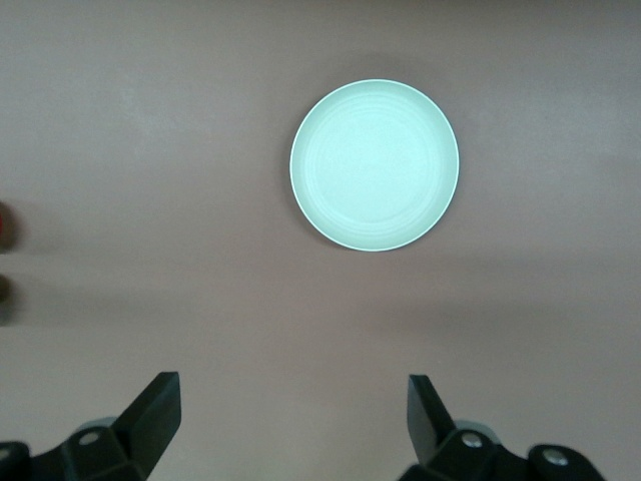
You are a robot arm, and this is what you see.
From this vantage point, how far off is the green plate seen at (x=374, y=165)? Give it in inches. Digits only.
21
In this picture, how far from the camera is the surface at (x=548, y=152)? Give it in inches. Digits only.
21
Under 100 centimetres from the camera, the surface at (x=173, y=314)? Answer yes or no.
Yes.
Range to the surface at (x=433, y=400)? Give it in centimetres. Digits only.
13
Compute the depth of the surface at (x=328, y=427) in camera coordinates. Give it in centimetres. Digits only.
61
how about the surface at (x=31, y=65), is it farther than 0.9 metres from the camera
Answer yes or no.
No.
